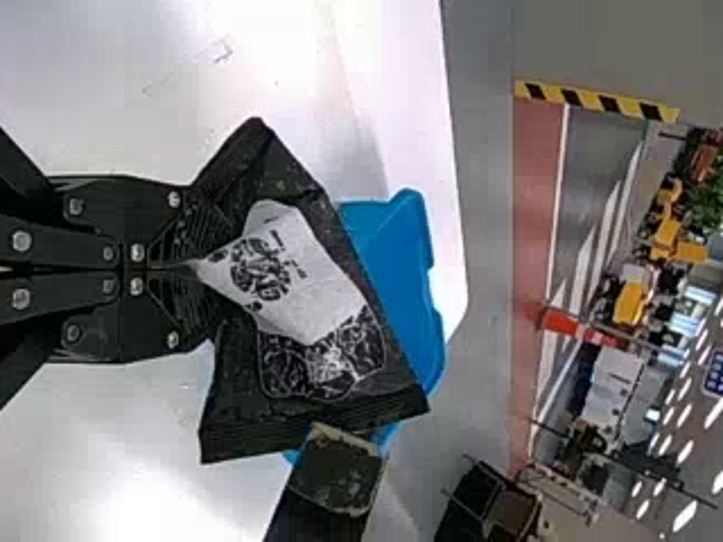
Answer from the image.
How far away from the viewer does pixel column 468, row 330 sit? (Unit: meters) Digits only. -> 3.319
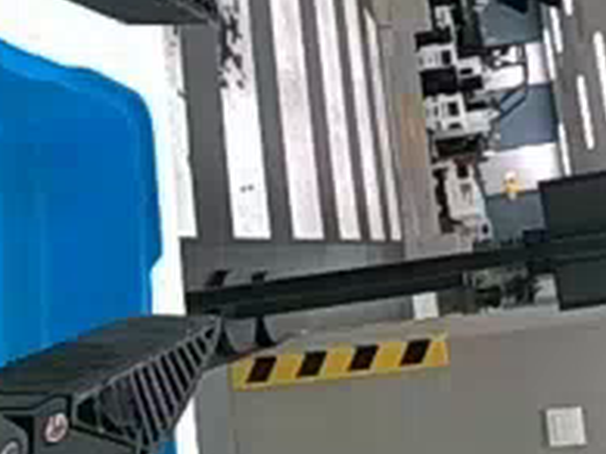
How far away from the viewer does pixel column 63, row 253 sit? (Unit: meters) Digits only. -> 0.508
